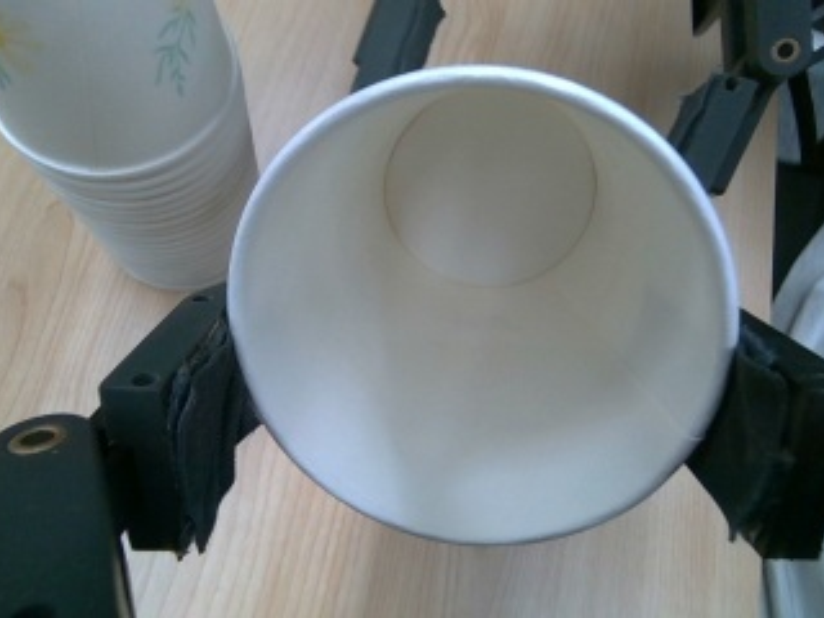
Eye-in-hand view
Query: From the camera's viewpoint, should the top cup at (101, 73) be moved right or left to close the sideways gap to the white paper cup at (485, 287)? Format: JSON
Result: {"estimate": "right"}
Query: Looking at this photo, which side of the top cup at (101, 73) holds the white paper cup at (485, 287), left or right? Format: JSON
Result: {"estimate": "right"}
